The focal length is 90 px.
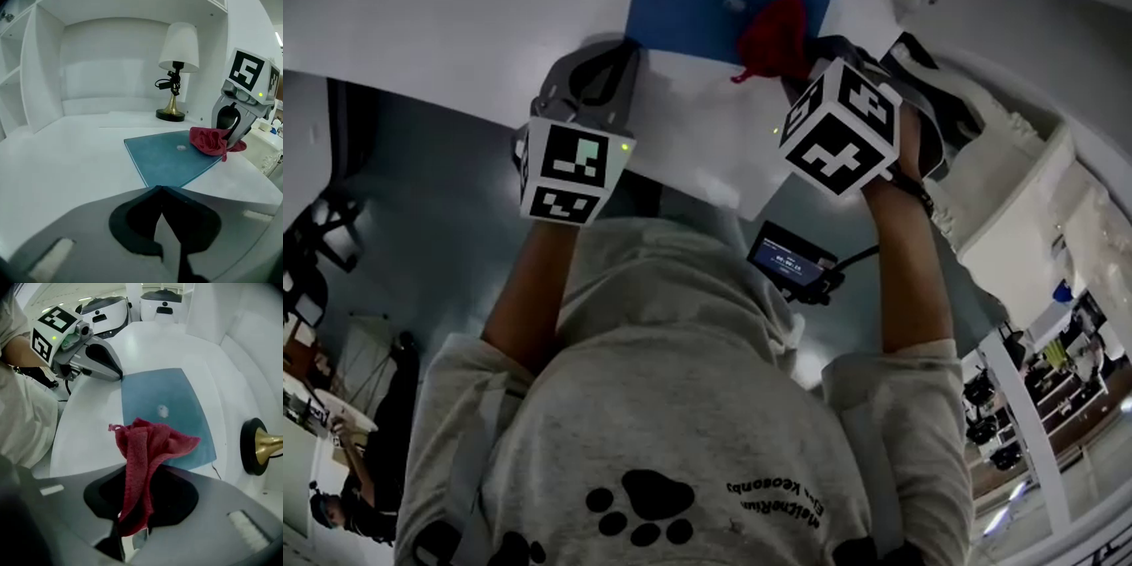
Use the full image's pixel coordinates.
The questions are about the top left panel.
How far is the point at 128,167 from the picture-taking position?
0.149m

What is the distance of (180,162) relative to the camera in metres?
0.151

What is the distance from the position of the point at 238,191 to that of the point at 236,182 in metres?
0.020

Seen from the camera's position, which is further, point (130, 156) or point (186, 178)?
point (130, 156)

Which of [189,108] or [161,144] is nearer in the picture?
[161,144]

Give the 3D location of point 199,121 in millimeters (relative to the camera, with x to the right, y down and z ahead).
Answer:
(257, -91, 354)

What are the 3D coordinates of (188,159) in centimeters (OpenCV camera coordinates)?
(8.7, 3.5, 15.7)

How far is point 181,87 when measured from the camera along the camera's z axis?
0.435m

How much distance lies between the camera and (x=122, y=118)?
1.197ft

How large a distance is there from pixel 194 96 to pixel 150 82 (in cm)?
23.4

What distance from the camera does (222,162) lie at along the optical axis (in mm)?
149

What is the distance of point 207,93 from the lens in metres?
0.293

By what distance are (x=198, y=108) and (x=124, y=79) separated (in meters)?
0.388

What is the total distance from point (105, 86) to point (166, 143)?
427 mm

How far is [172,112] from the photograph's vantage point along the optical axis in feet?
1.167

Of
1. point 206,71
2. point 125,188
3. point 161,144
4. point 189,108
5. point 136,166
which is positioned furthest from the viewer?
point 189,108

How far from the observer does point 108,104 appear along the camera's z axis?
43.9 cm

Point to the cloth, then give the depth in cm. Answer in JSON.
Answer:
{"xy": [210, 140], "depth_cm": 15.1}

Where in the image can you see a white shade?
[182, 46]
